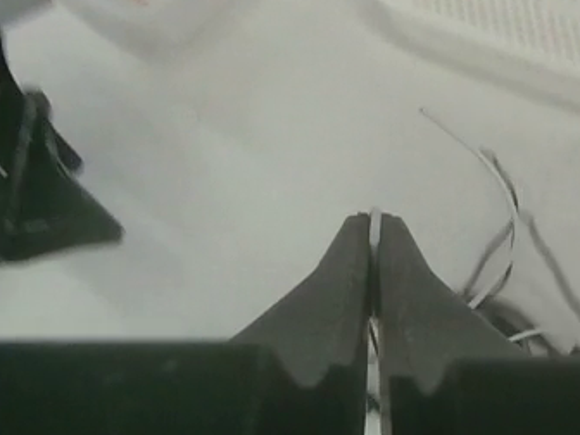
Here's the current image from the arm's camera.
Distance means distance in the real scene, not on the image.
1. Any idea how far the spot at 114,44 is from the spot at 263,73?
0.160 m
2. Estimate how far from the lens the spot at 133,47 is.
0.680 m
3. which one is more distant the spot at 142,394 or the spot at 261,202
the spot at 261,202
